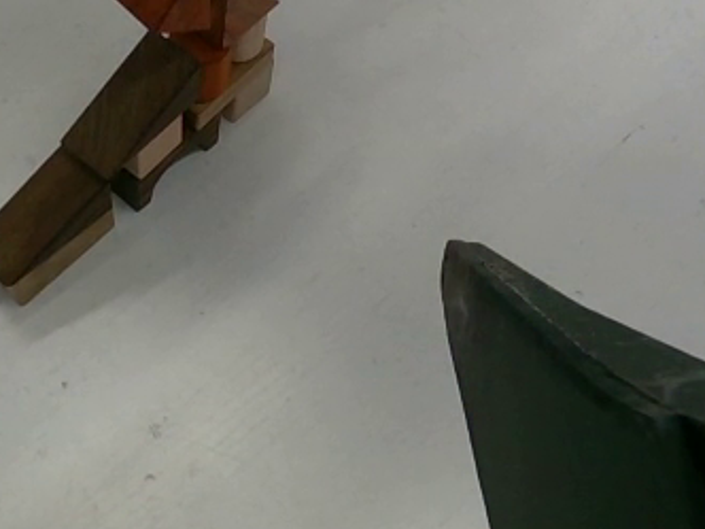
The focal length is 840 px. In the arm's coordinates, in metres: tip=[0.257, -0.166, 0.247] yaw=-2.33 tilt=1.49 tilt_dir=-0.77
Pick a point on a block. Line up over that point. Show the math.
Block: pixel (156, 83)
Going straight down, the gripper lands at: (185, 526)
Error right in the picture ≈ -0.021 m
Error up in the picture ≈ 0.163 m
Picture right, in the arm's axes = (cos(yaw), sin(yaw)) = (cos(-2.33), sin(-2.33)) = (-0.688, -0.725)
Picture up, in the arm's axes = (-sin(yaw), cos(yaw)) = (0.725, -0.688)
Move = error right × picture right + error up × picture up = -0.021 × (-0.688, -0.725) + 0.163 × (0.725, -0.688) = (0.133, -0.097) m
Target = tip + move = (0.257, -0.166) + (0.133, -0.097) = (0.390, -0.263) m
Length of the move = √(0.133² + (-0.097)²) = 0.165 m
Already lined up (within 0.02 m)? 0.165 ≥ 0.02, so no
